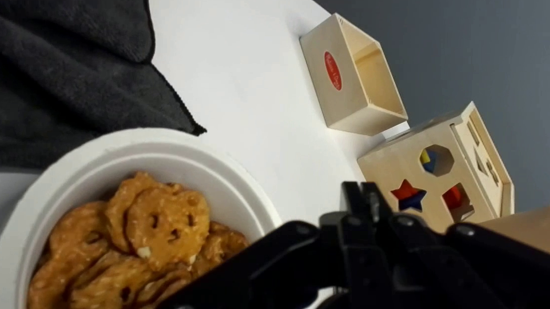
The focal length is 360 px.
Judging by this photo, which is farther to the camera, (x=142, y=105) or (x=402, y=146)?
(x=402, y=146)

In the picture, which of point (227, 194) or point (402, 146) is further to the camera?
point (402, 146)

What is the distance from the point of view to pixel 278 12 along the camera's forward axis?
47.9 centimetres

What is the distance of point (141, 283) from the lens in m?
0.180

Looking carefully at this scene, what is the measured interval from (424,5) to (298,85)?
3.404ft

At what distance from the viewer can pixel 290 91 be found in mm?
428

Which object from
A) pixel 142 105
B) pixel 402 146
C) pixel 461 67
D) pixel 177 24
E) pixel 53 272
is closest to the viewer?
pixel 53 272

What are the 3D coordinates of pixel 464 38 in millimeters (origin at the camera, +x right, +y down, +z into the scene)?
(609, -372, 1157)

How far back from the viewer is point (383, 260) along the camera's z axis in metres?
0.097

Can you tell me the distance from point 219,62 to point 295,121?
10.9 cm

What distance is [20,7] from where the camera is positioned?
204 millimetres

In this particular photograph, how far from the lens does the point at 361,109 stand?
43.0 cm

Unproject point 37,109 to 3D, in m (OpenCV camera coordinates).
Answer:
(-0.126, -0.024, 0.199)

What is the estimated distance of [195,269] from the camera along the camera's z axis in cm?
21.4

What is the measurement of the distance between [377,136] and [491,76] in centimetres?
77.7

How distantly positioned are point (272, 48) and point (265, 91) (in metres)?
0.073

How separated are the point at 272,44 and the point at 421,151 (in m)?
0.221

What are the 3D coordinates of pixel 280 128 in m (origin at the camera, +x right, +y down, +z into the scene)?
(0.006, -0.027, 0.384)

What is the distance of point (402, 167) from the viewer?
454 mm

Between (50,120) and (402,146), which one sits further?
(402,146)

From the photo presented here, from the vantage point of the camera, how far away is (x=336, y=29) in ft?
1.496

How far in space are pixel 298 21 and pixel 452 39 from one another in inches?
35.40

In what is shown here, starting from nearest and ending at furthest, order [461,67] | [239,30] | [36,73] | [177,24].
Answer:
[36,73] → [177,24] → [239,30] → [461,67]
